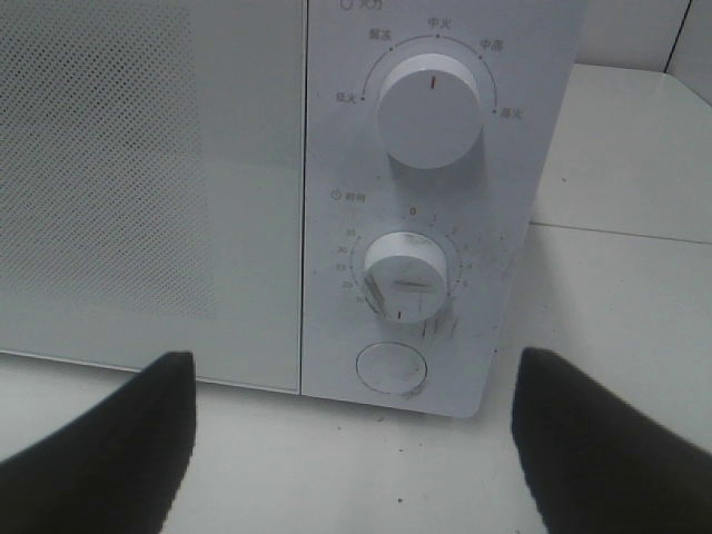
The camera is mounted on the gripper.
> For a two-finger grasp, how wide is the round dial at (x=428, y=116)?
3.5 cm
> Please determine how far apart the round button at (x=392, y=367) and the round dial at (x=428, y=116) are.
13.9 cm
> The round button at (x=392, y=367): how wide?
3.5 cm
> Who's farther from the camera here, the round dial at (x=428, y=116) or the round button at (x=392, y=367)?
the round button
